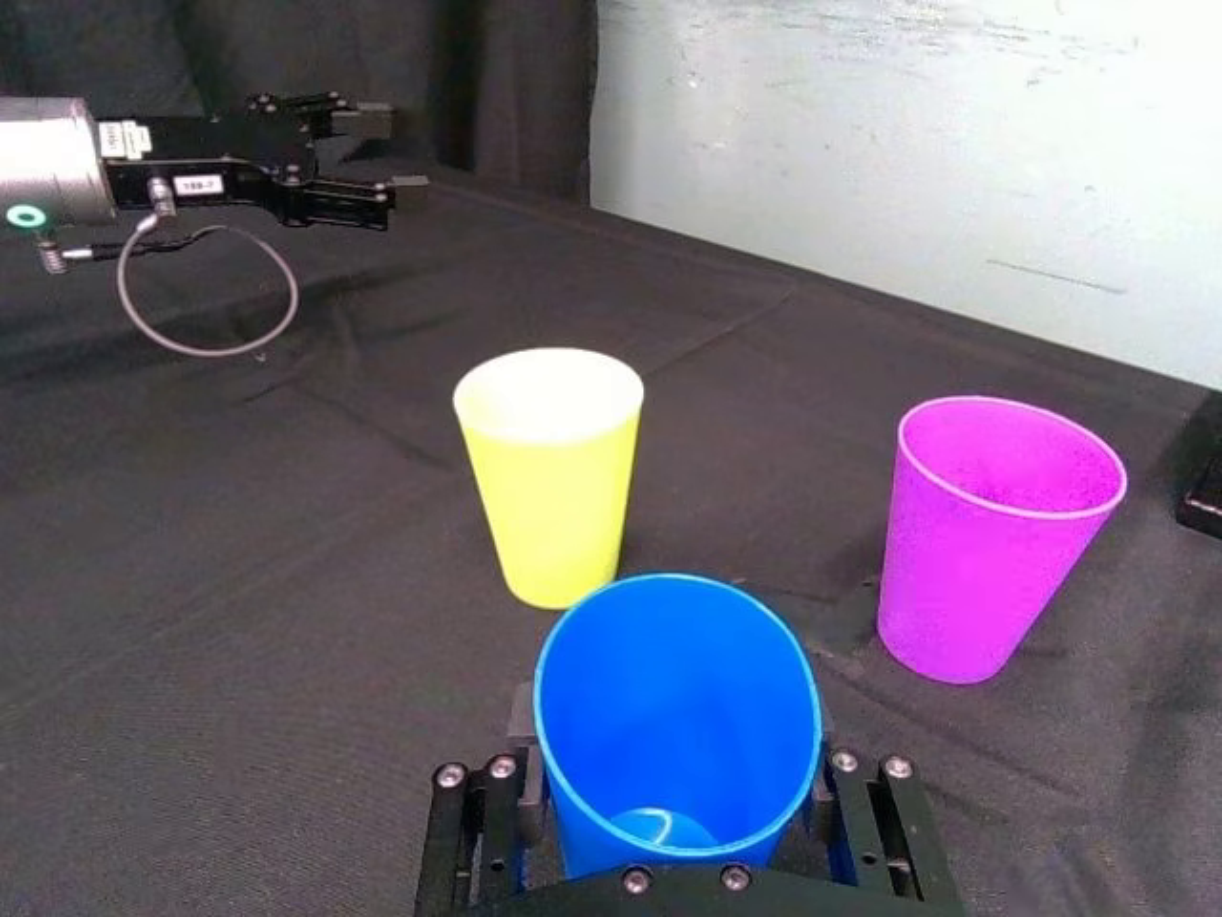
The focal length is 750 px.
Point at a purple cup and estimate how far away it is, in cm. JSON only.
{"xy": [948, 602], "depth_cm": 23.1}
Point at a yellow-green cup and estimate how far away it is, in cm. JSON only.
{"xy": [548, 415], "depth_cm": 28.6}
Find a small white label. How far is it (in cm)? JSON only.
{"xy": [188, 186], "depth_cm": 36.7}
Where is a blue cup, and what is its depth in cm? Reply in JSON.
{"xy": [676, 698], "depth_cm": 18.4}
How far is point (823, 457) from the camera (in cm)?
36.6
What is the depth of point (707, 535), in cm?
31.9
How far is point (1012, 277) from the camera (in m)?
0.72
